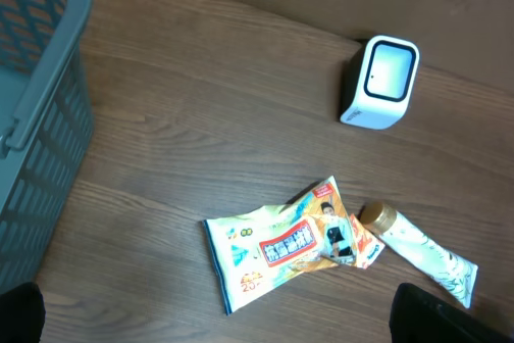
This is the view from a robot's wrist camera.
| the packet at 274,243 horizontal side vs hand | Right |
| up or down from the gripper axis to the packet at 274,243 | Down |
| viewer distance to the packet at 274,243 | 475 millimetres |
